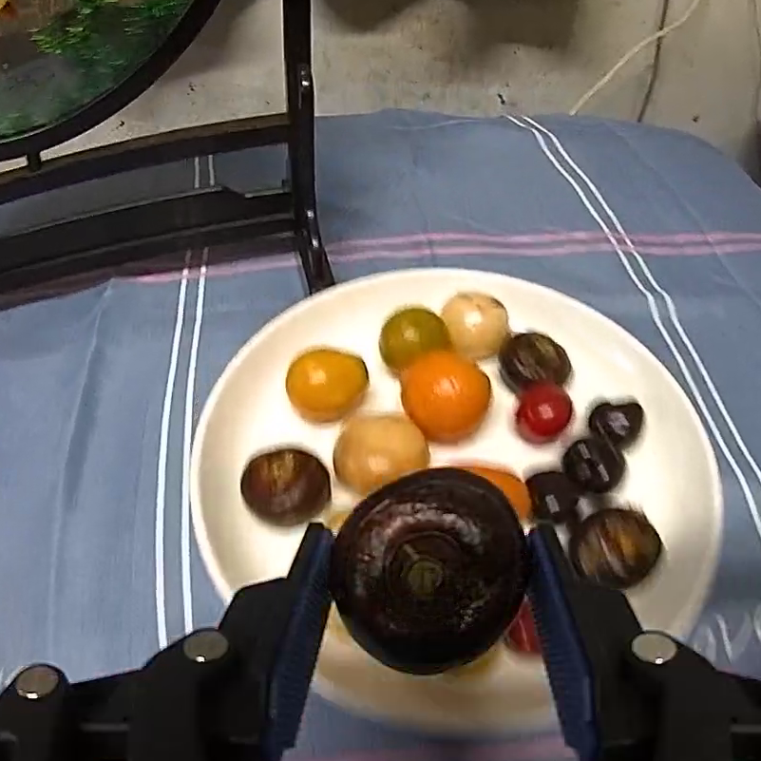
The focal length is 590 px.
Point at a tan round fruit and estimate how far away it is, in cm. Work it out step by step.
Position in the image: (377, 450)
Edges: (334, 467), (418, 428)
Apparent size = sqrt((418 - 334)^2 + (467 - 428)^2) = 93 px
Actual size: about 4.3 cm
Depth = focal length * actual size / apparent size = 590 * 4.3 / 93 = 27.3 cm
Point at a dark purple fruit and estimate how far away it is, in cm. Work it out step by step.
Position in the image: (287, 485)
Edges: (239, 486), (331, 486)
Apparent size = 331 - 239 = 92 px
Actual size: about 4.2 cm
Depth = focal length * actual size / apparent size = 590 * 4.2 / 92 = 26.9 cm
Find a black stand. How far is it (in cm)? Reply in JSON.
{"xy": [24, 254], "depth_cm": 32.1}
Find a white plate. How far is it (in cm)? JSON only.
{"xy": [673, 472], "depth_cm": 28.4}
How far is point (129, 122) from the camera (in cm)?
86.4
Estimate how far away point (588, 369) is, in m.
0.330
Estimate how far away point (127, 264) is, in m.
0.376
